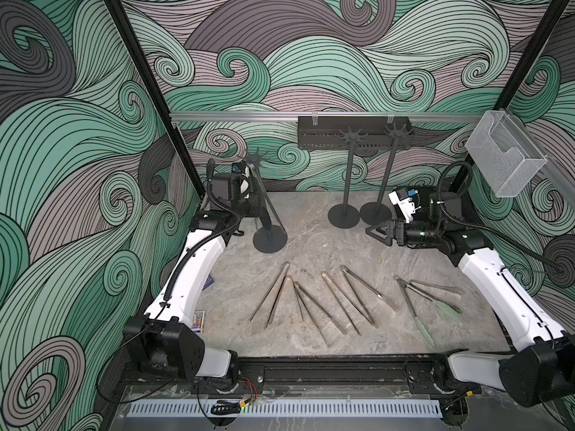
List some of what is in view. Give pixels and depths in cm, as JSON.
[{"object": "green tipped metal tongs", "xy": [448, 311], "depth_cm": 86.4}, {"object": "right steel tongs", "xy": [326, 284], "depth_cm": 94.2}, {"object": "clear tipped metal tongs", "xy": [432, 286], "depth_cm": 93.9}, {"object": "centre steel tongs", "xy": [308, 304], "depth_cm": 89.6}, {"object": "black base rail", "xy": [406, 375], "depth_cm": 75.1}]
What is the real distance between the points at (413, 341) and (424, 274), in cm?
24.6
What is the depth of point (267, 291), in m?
0.92
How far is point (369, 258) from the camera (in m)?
1.02
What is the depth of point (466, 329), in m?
0.84
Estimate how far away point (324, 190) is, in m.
1.27
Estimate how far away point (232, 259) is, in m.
1.01
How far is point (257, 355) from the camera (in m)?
0.80
